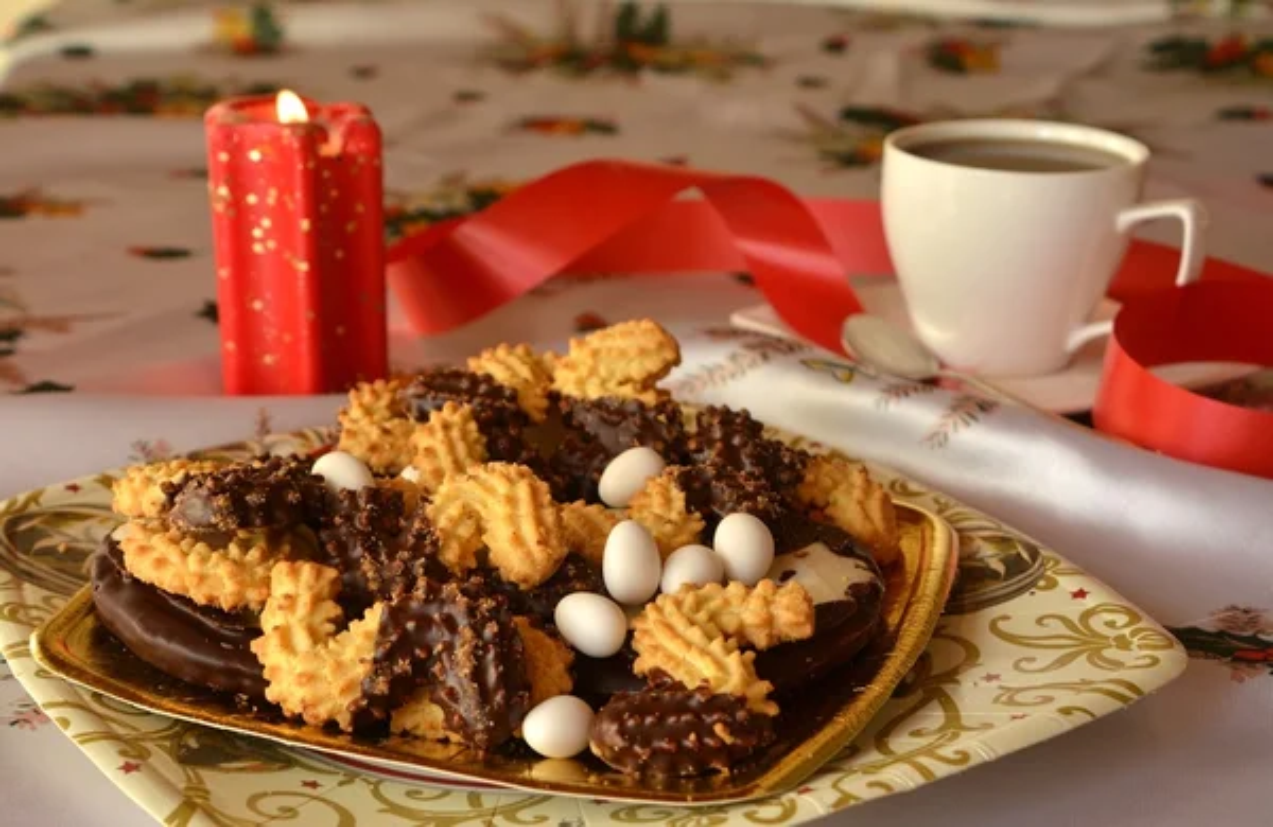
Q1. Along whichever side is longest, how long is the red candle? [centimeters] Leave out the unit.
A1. 9.6

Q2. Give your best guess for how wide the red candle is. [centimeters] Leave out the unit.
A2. 5.3

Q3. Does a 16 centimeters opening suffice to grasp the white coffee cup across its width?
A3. yes

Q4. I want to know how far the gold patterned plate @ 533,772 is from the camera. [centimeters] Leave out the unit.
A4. 51.7

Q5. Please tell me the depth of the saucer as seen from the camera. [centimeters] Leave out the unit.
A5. 74.8

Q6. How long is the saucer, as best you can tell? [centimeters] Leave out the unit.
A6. 16.9

